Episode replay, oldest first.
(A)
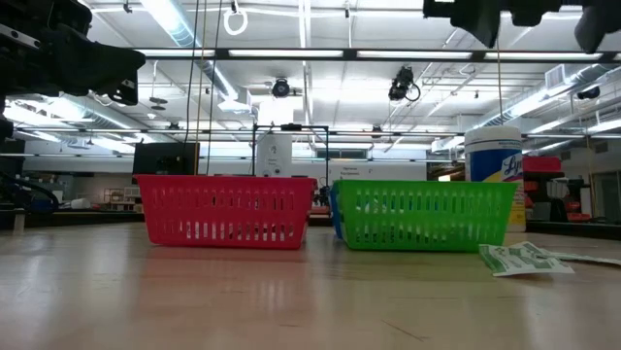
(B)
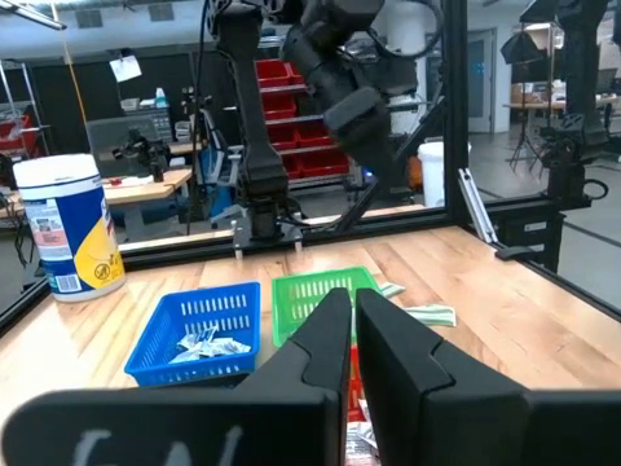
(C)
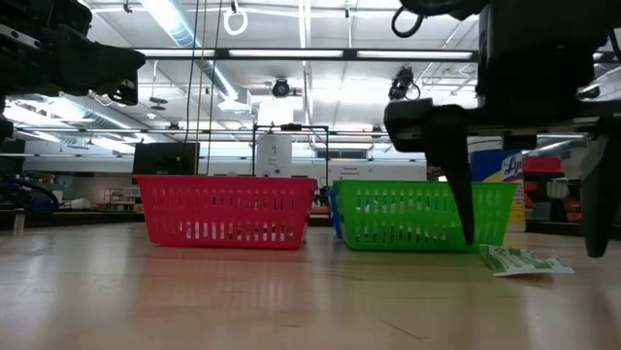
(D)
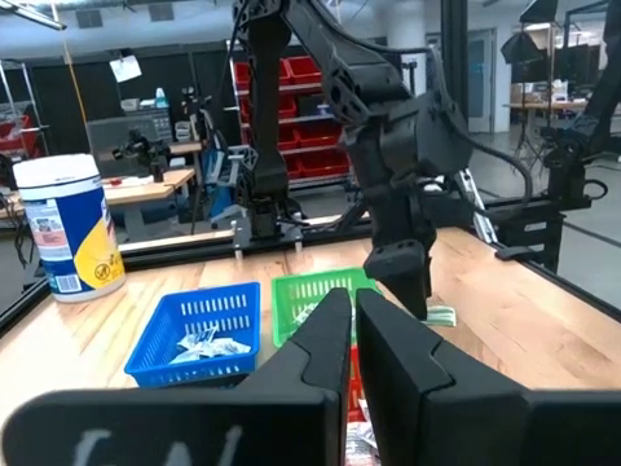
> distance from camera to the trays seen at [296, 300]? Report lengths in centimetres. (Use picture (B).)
48.6 cm
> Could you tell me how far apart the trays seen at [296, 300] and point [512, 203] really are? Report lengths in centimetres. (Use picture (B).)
50.9 cm
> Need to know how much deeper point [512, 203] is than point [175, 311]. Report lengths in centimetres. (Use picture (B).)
30.4 cm
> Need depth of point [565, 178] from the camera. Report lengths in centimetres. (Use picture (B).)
74.6 cm
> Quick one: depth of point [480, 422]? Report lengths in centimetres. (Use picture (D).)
4.3 cm
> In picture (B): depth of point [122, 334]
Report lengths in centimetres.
51.0 cm
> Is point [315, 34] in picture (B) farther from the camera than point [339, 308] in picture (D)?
Yes
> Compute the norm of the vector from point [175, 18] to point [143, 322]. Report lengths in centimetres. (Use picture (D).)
373.2 cm
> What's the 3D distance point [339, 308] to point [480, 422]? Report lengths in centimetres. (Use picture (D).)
4.9 cm
